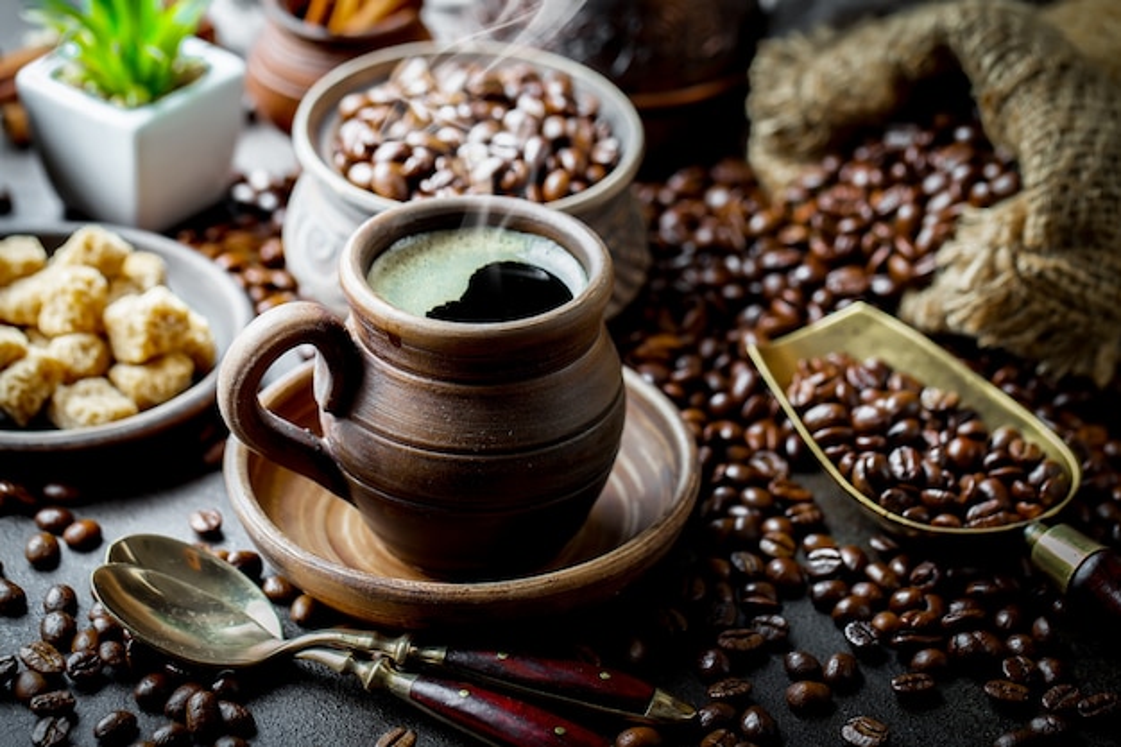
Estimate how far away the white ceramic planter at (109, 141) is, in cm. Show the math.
Opposite edges: (17, 91), (243, 91)
Real size ≈ 8.0 cm
Size in the image = 243 − 17 = 226 px
Focal length ≈ 2050 px
Distance = focal length × real size ÷ size in the image = 2050 × 8.0 ÷ 226 = 72.6 cm
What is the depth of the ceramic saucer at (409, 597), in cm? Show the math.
Opposite edges: (225, 488), (697, 497)
Real size ≈ 13.5 cm
Size in the image = √((697 − 225)² + (497 − 488)²) = 472 px
Distance = focal length × real size ÷ size in the image = 2050 × 13.5 ÷ 472 = 58.6 cm
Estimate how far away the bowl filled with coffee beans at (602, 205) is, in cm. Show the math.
Opposite edges: (282, 221), (645, 221)
Real size ≈ 12.2 cm
Size in the image = 645 − 282 = 363 px
Distance = focal length × real size ÷ size in the image = 2050 × 12.2 ÷ 363 = 68.9 cm
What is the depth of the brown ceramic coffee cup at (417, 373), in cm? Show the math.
Opposite edges: (217, 393), (626, 393)
Real size ≈ 11.0 cm
Size in the image = 626 − 217 = 409 px
Distance = focal length × real size ÷ size in the image = 2050 × 11.0 ÷ 409 = 55.1 cm
